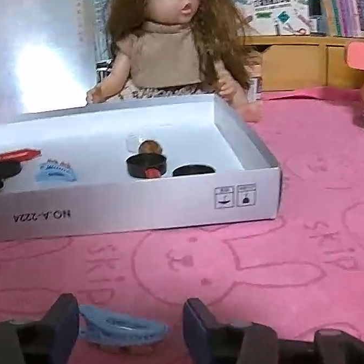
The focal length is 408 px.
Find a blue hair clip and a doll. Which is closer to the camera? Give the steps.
Blue hair clip: pixel (122, 330), depth ≈ 16.5 cm
Doll: pixel (174, 39), depth ≈ 46.4 cm
Compare the depths: 16.5 < 46.4
Closer to the camera: blue hair clip
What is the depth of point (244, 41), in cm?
48.7
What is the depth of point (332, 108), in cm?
49.2
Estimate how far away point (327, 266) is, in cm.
20.6
